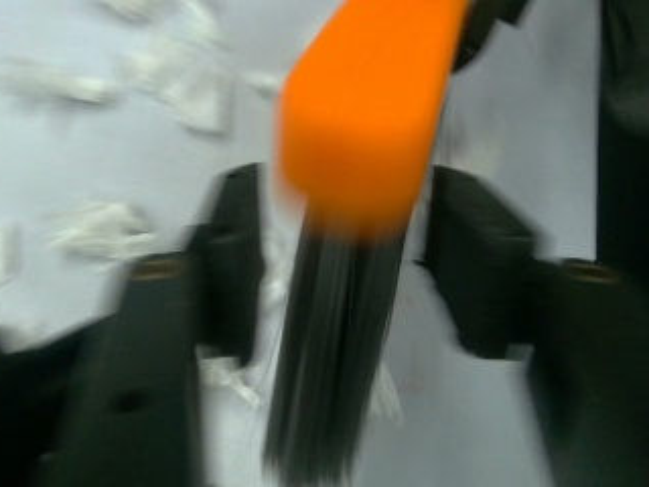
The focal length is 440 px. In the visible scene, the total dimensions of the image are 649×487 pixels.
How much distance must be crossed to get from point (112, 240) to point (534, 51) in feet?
0.84

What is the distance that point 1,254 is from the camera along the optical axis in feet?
0.70

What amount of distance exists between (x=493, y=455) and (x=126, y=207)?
20.7cm

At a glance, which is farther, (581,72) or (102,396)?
(581,72)

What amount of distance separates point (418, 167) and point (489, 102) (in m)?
0.19

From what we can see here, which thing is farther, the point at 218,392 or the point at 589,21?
the point at 589,21

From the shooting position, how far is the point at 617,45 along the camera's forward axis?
0.27 metres

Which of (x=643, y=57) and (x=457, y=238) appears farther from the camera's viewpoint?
(x=643, y=57)

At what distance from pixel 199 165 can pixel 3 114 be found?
0.369ft

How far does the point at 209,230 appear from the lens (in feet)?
0.27

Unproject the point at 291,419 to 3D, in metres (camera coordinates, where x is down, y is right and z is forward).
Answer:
(0.041, -0.008, 0.102)

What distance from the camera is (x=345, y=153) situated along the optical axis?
0.288ft

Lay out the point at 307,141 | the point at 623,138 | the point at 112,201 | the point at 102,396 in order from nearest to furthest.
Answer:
the point at 102,396
the point at 307,141
the point at 112,201
the point at 623,138

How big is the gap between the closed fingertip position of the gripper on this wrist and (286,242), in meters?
0.12

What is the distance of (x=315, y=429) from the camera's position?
0.340 ft

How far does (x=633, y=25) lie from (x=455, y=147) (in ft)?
0.48

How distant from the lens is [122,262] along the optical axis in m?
0.22

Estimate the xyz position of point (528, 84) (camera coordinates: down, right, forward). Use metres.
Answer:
(-0.092, 0.117, 0.253)

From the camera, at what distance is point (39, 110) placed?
0.775 ft

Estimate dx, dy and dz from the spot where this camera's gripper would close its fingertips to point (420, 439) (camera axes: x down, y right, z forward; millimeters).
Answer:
(95, 41, 95)

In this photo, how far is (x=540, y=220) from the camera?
0.23 meters

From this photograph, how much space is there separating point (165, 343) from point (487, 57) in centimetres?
25.8

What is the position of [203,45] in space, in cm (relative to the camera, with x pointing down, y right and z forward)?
(-11.3, -6.9, 25.0)

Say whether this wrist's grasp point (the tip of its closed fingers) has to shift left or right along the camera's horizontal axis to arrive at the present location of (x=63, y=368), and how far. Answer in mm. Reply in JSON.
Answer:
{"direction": "left", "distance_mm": 45}

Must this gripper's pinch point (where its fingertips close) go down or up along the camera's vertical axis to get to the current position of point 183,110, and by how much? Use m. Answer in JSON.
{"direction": "up", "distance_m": 0.067}

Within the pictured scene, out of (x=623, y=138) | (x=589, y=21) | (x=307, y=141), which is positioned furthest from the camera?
(x=589, y=21)

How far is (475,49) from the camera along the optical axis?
0.414 feet
